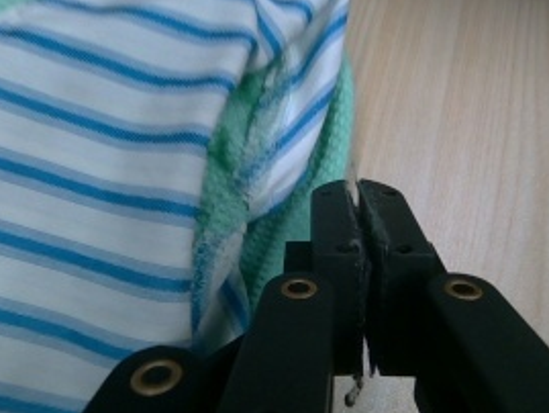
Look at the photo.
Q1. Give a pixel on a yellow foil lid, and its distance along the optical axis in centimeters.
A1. Not found.

Q2. Point to the striped cloth, then give the depth in centimeters.
A2. (56, 150), 9.8 centimetres

